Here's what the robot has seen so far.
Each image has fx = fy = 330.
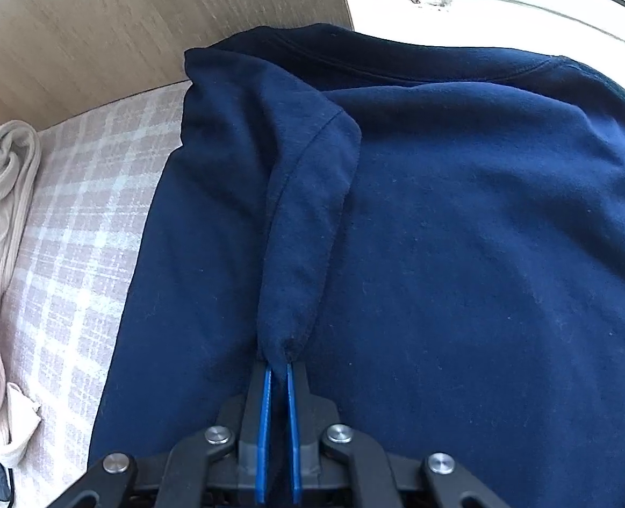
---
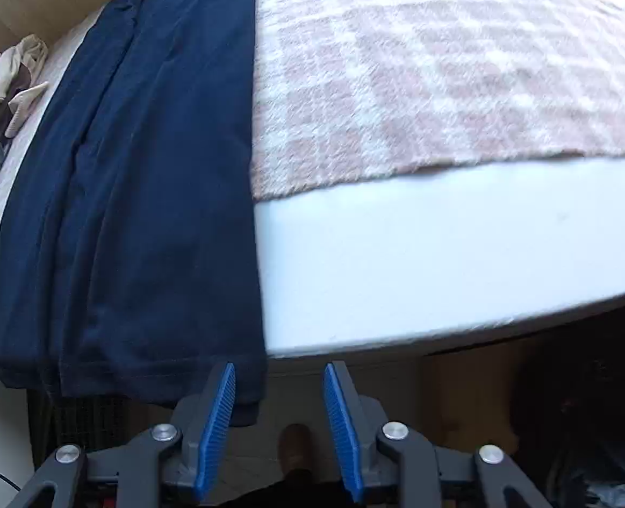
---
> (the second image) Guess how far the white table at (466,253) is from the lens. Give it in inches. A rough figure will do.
4
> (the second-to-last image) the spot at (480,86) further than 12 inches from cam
no
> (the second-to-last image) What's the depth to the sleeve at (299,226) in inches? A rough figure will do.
5
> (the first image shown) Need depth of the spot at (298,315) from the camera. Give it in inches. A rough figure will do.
4
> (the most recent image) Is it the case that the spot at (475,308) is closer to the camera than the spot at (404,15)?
yes
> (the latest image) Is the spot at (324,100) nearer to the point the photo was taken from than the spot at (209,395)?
no
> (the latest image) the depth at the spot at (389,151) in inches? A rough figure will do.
5
